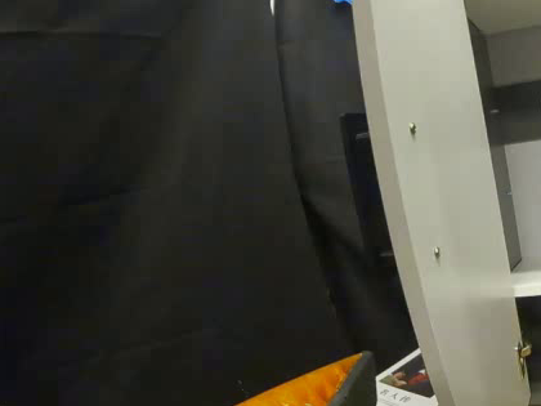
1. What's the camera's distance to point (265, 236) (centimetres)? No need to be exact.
It's about 90 cm away.
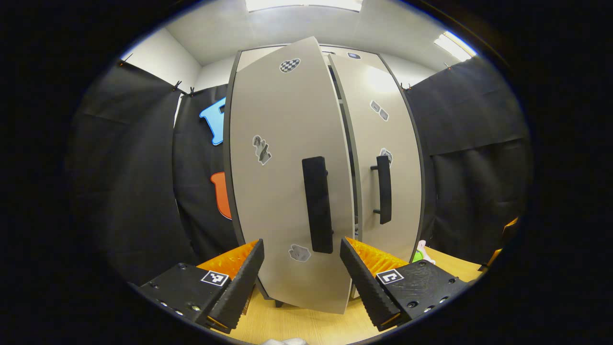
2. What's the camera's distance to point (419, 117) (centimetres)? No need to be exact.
It's about 90 cm away.
